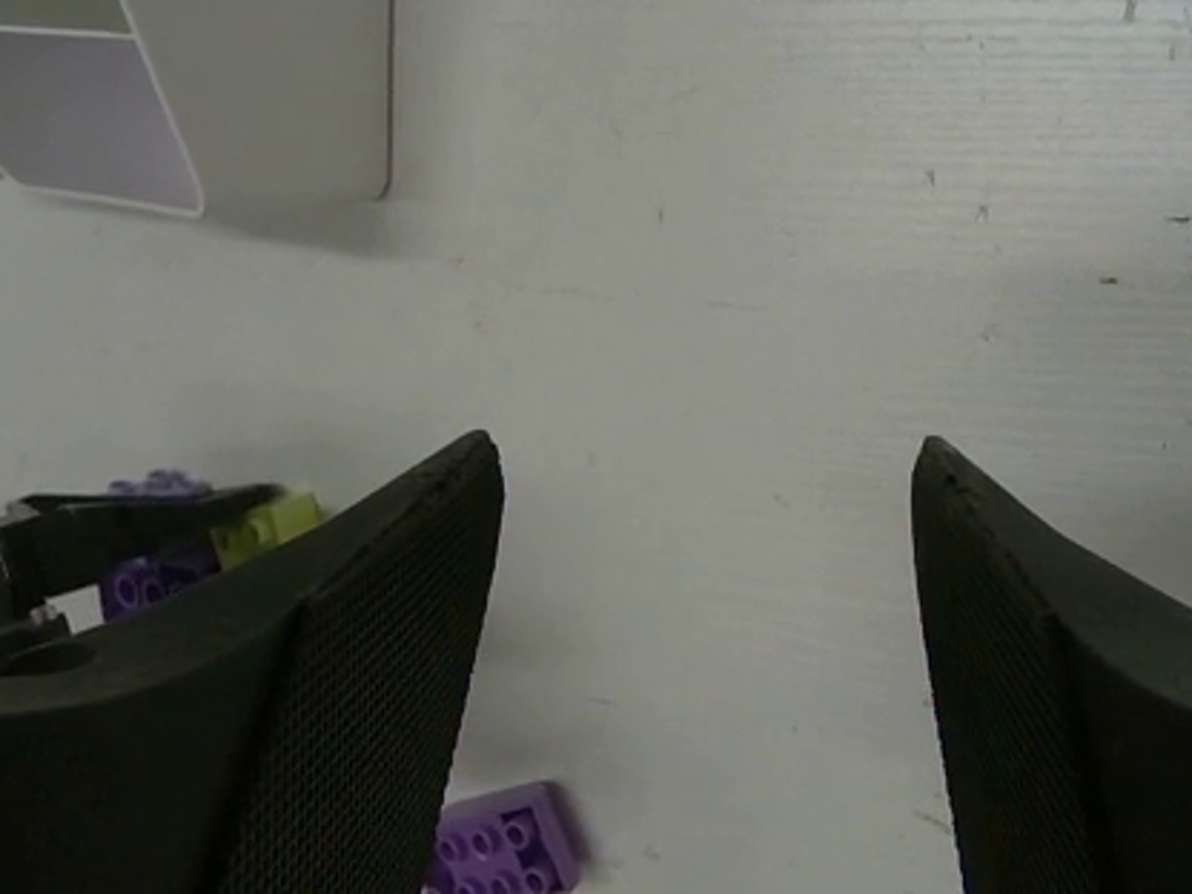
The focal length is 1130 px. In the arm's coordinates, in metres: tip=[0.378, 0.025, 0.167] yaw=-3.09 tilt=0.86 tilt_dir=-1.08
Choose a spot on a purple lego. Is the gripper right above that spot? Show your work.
Purple lego: at (500, 843)
Going straight down, the gripper lands at: (998, 333)
Error right in the image ~ -0.154 m
Error up in the image ~ -0.177 m
Image right, in the arm's axes = (cos(yaw), sin(yaw)) = (cos(-3.09), sin(-3.09)) = (-0.999, -0.052)
Image up, in the arm's axes = (-sin(yaw), cos(yaw)) = (0.052, -0.999)
Move = error right * image right + error up * image up = -0.154 * (-0.999, -0.052) + (-0.177) * (0.052, -0.999) = (0.145, 0.185) m
Goal = tip + move = (0.378, 0.025) + (0.145, 0.185) = (0.523, 0.210) m
Distance to move = sqrt(0.145**2 + 0.185**2) = 0.235 m
Lined up (within 0.02 m)? 0.235 >= 0.02, so no
